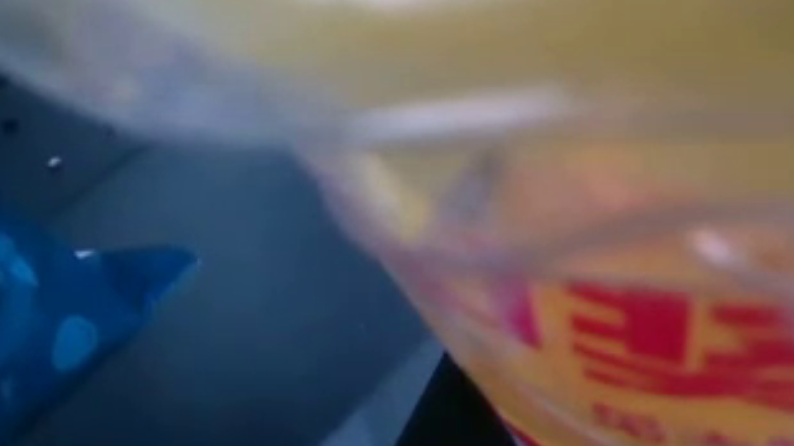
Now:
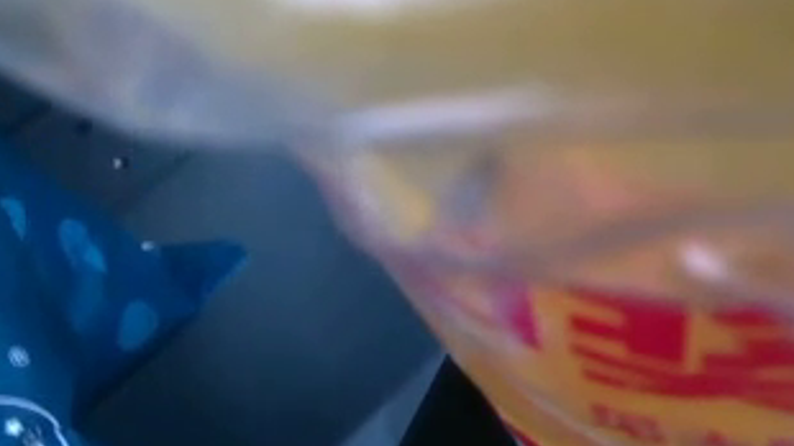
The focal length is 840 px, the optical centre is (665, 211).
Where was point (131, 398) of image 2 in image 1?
[73, 418]
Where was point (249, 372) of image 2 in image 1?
[200, 386]
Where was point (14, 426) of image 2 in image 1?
out of view
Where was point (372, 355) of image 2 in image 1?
[331, 363]
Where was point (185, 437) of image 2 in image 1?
out of view
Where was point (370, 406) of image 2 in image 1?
[329, 418]
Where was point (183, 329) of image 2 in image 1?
[126, 342]
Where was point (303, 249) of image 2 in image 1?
[254, 253]
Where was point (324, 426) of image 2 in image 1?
[281, 441]
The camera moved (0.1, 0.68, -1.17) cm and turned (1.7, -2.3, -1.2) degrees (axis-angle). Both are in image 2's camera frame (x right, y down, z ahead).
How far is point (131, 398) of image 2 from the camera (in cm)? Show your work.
Same point in image 1: (73, 418)
Lens distortion: too large to triangulate
Estimated depth ~ 28.8 cm
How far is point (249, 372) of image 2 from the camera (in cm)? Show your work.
Same point in image 1: (200, 386)
Lens distortion: small
Without the rotation = (200, 386) rotated by (-1.7, 2.3, 1.2) degrees = (237, 399)
Shift in y = 399 - 372 = 27 px
Pixels from centre = 399 - 211 = 188 px
Depth = (focal length * move down - pixels from centre * move ahead) / shift = (840 * 0.68 - 188 * (-1.17)) / 27 = (571.2 - (-219.96)) / 27 = 791.16 / 27 = 29.3 cm
